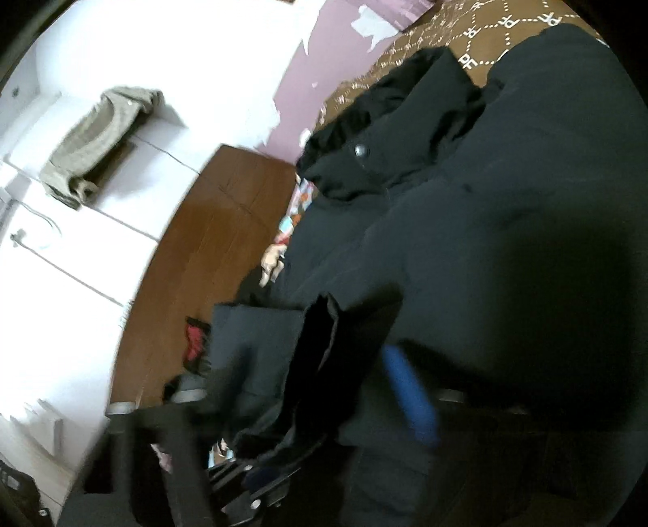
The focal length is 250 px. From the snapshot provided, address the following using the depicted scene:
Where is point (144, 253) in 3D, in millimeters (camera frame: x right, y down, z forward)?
(-811, -133, 936)

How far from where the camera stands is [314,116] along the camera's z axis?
1.002 metres

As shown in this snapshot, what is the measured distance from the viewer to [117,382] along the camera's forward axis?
2.282 feet

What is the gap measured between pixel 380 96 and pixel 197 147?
130.1 centimetres

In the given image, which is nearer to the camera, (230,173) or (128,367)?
(128,367)

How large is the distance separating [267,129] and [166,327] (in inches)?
42.27

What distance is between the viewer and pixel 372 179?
9.94 inches

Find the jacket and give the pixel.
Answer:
[506, 223]

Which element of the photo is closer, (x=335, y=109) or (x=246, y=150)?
(x=335, y=109)

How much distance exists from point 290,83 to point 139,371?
4.504 ft

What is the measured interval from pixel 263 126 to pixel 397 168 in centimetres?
117.9

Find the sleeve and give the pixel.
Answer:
[308, 337]

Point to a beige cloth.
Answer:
(97, 134)

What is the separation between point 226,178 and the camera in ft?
3.609

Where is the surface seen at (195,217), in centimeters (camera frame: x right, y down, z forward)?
(-56.0, -29.3, 99.1)

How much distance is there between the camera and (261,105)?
3.184 ft

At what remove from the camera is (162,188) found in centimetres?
100.9

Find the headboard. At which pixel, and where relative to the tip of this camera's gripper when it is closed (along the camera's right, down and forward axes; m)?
(211, 243), offset (-0.469, -0.202, 0.861)

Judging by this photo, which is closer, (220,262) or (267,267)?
(267,267)

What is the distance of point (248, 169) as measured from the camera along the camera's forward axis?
116.4 cm

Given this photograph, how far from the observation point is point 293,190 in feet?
4.063
